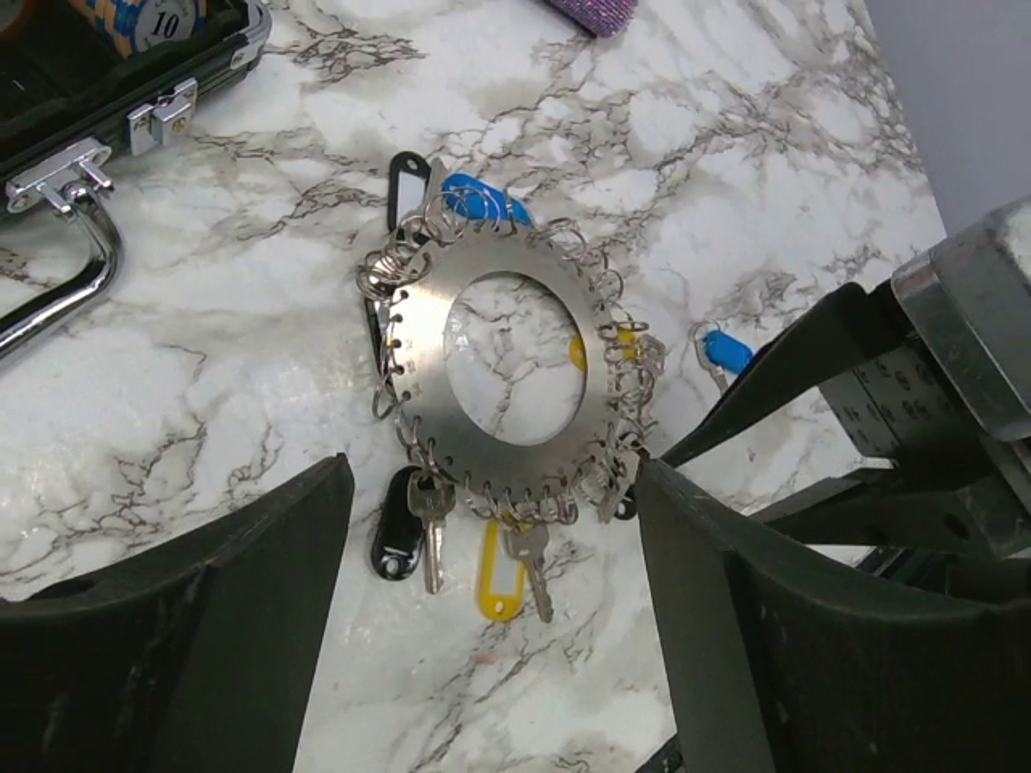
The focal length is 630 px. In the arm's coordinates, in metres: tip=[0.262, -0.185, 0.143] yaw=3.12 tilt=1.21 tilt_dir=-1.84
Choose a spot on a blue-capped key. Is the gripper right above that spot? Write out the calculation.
Blue-capped key: pixel (459, 189)
Spot straight below the gripper: (330, 511)
Gap right in the picture ≈ 0.050 m
Gap up in the picture ≈ 0.157 m
Picture right, in the arm's axes = (cos(yaw), sin(yaw)) = (cos(3.12), sin(3.12)) = (-1.000, 0.022)
Picture up, in the arm's axes = (-sin(yaw), cos(yaw)) = (-0.022, -1.000)
Move = gap right × picture right + gap up × picture up = 0.050 × (-1.000, 0.022) + 0.157 × (-0.022, -1.000) = (-0.053, -0.156) m
New position = tip + move = (0.262, -0.185) + (-0.053, -0.156) = (0.209, -0.341) m
Distance to move = √((-0.053)² + (-0.156)²) = 0.165 m
Lined up (within 0.02 m)? 0.165 ≥ 0.02, so no
